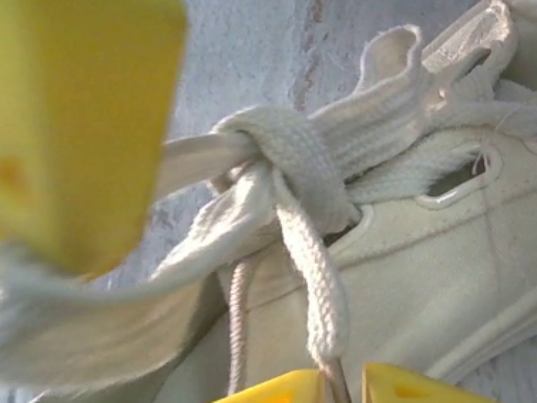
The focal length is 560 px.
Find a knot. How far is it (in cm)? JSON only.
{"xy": [287, 138], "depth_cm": 11.8}
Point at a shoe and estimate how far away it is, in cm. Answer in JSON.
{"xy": [499, 224], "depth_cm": 13.4}
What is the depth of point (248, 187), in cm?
11.4
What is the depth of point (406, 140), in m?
0.141
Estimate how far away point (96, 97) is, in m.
0.063
